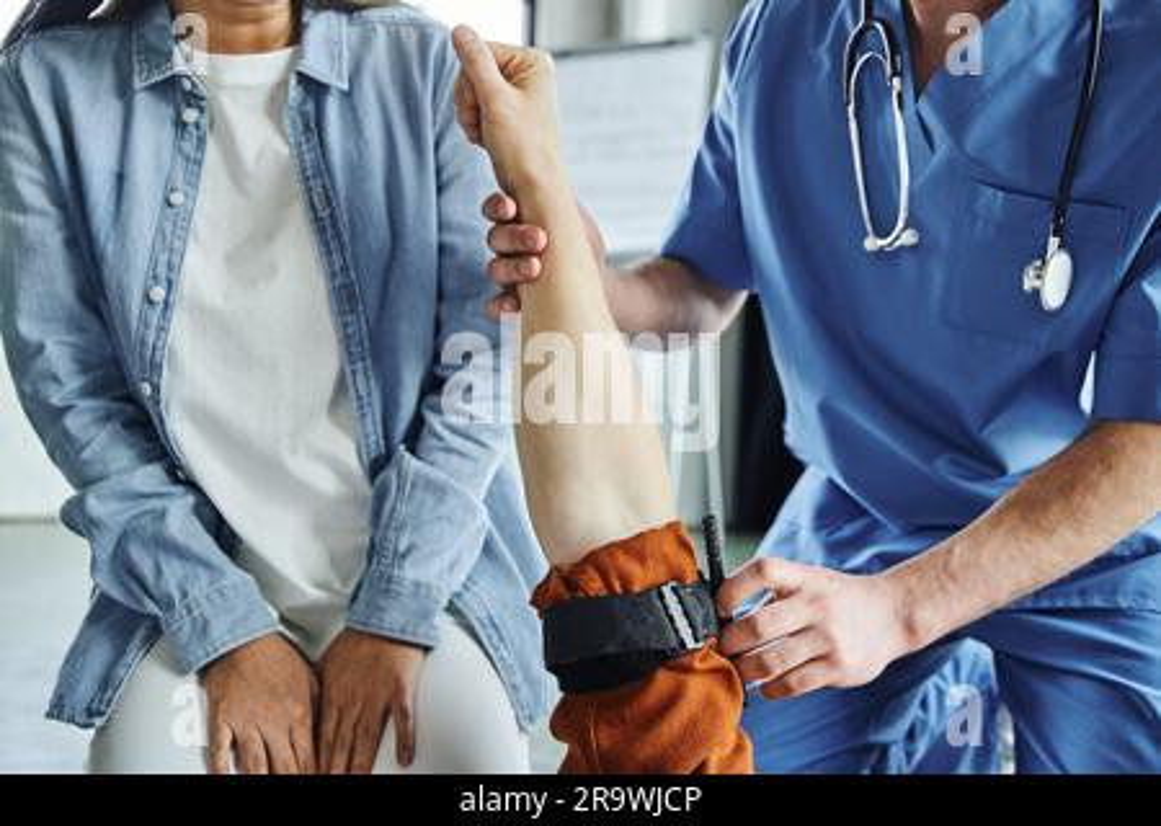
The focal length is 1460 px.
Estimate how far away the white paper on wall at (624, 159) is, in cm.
164.5
